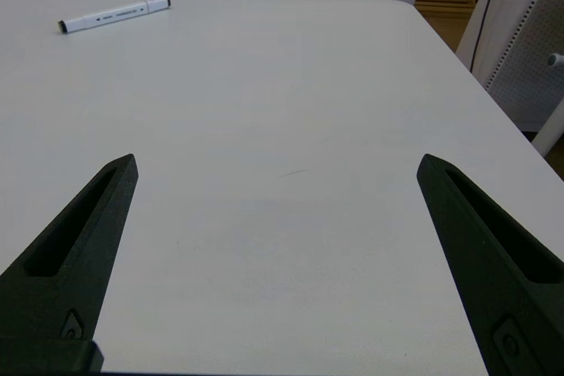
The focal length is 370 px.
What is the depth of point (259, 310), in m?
0.225
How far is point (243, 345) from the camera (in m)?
0.210
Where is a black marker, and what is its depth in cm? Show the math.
Location: (113, 14)
Endpoints: (60, 28), (169, 2)
Size in pixels = sqrt((169 - 60)^2 + (28 - 2)^2) = 112 px
Actual size: about 16.7 cm
Depth = focal length * actual size / size in pixels = 370 * 16.7 / 112 = 55.2 cm
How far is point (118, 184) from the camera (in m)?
0.107
